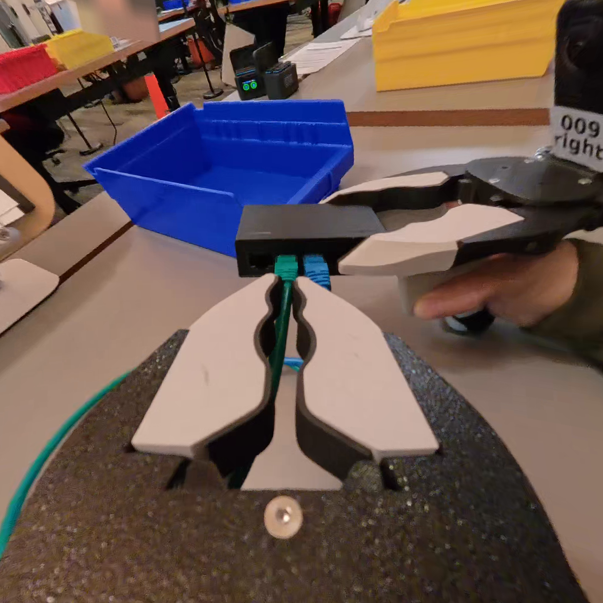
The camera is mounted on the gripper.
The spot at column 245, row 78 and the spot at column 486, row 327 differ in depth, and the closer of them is the spot at column 486, row 327.
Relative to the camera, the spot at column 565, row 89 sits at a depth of 17.3 cm.
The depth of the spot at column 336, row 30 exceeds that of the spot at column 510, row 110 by 59.1 cm.
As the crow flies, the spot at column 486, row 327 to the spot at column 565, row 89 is 15.9 cm.
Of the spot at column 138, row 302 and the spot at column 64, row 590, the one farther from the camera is the spot at column 138, row 302.
